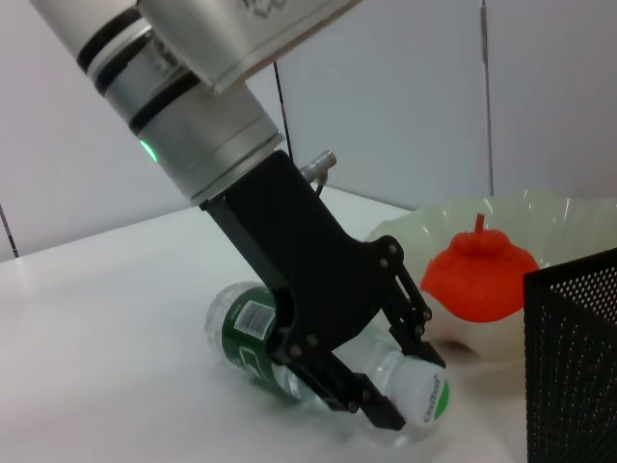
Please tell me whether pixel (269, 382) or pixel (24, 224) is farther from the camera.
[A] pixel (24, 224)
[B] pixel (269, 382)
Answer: A
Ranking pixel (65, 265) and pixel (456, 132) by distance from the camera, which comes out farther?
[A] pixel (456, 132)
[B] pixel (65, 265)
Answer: B
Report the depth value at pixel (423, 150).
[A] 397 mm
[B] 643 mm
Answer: B
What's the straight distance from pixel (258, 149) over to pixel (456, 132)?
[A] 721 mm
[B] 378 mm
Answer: B
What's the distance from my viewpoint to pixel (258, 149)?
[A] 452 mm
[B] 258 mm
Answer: B
